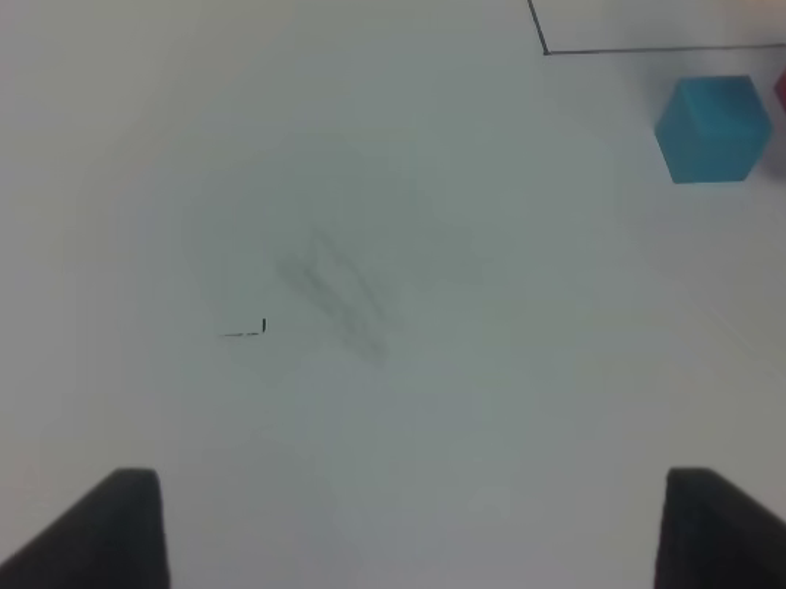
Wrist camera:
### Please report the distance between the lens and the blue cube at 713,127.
about 434 mm

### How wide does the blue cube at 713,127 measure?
about 58 mm

